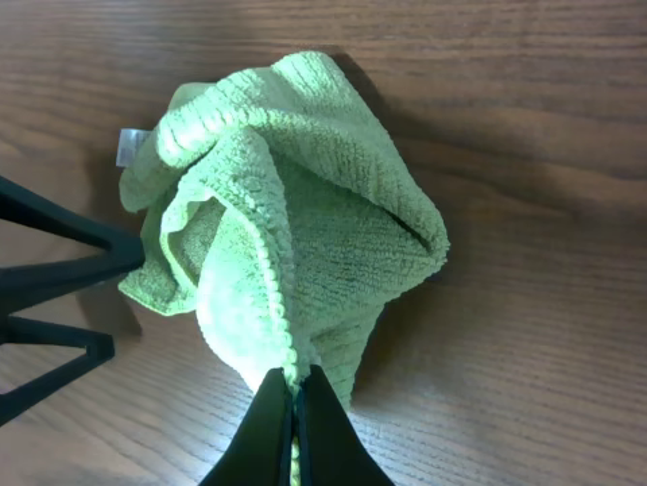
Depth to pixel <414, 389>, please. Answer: roughly 21.0 cm
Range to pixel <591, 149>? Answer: roughly 20.6 cm
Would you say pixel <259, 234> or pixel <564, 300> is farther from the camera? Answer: pixel <564, 300>
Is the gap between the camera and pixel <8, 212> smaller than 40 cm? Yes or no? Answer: yes
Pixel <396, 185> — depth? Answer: roughly 18.1 cm
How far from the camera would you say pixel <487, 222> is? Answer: roughly 21.4 cm
